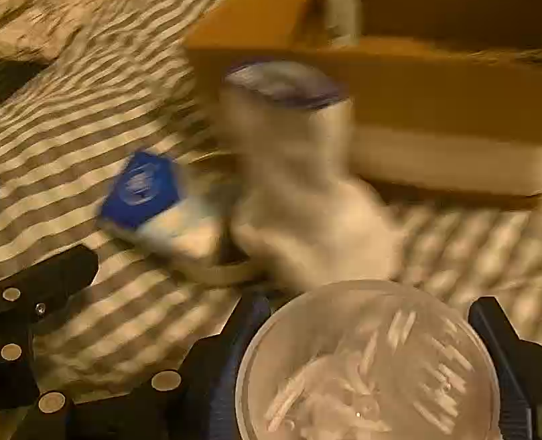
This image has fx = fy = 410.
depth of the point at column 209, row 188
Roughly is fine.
23 centimetres
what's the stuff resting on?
It's all on a striped, slightly rumpled cloth.
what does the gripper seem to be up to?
Holding or grasping a round, pale object
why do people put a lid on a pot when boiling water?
It traps heat so the water boils faster.
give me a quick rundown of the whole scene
A black gripper is at the bottom of the view around a pale, rounded, shiny object. Behind it, blurry, are a whitish upright item with a dark blue rim and a small blue and white item, with a brown box at the back. Everything sits on striped fabric.
